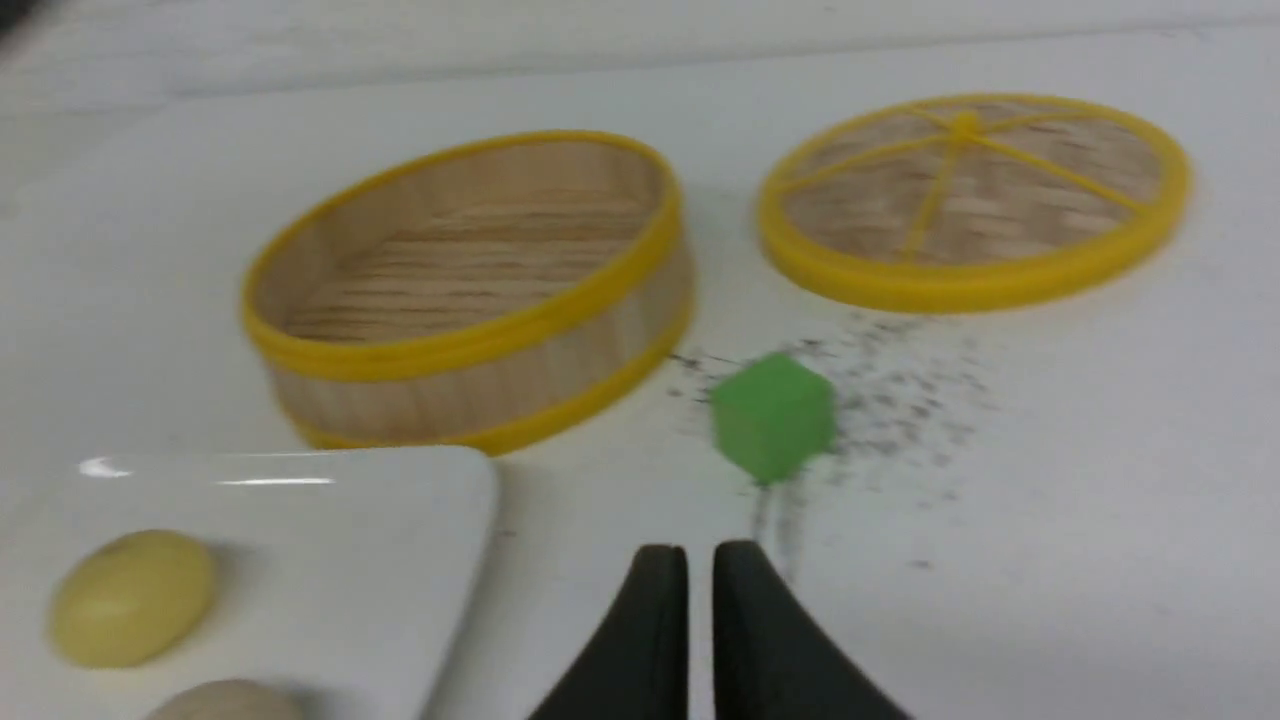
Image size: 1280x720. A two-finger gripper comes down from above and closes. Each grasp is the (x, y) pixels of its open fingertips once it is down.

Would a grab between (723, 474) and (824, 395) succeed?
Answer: Yes

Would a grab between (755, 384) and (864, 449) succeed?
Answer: Yes

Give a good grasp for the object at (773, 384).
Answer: [[705, 408], [818, 488]]

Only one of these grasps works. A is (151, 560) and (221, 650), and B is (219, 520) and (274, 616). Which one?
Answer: A

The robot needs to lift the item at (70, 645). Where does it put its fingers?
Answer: [[55, 689], [245, 563]]

